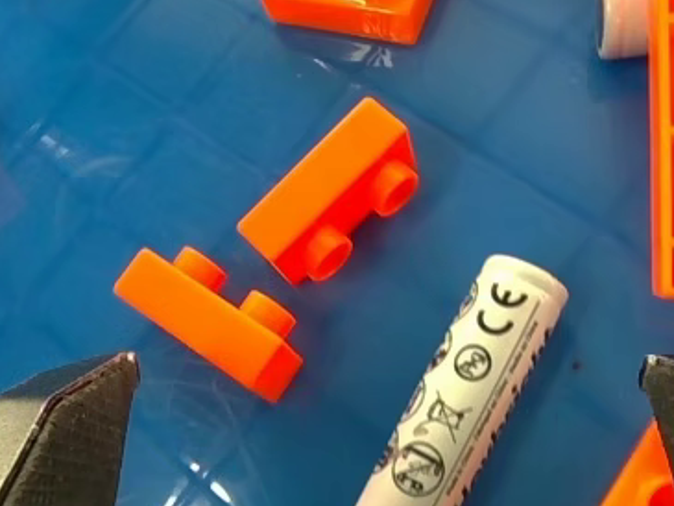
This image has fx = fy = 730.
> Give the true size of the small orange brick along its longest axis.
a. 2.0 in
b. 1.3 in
b
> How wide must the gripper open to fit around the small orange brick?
0.6 in
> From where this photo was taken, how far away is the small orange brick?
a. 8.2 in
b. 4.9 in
b
